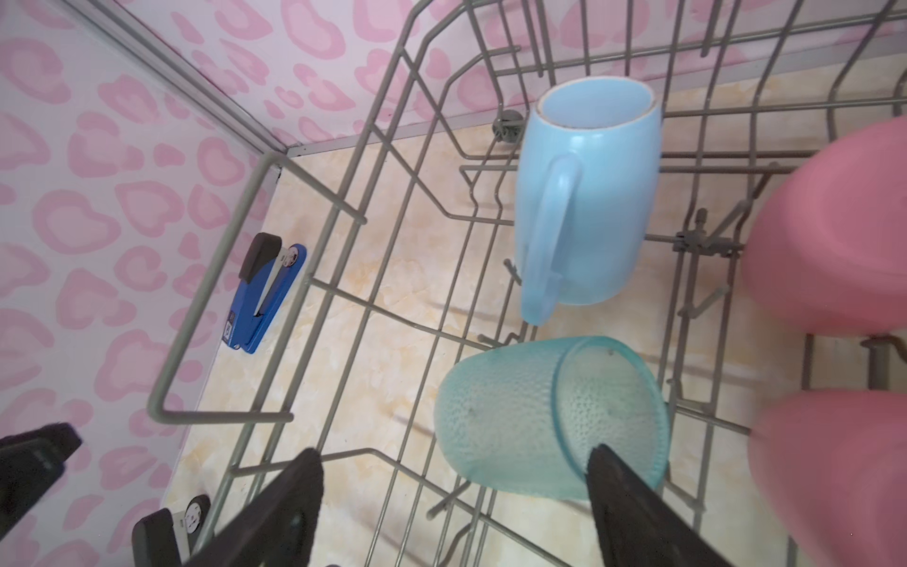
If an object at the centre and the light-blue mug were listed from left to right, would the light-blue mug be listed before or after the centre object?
after
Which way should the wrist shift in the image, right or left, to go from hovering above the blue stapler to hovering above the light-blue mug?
right
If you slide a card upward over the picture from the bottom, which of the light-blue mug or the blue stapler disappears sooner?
the blue stapler
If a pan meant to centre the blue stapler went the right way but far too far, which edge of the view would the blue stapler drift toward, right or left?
right
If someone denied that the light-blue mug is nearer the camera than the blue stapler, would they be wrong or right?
wrong
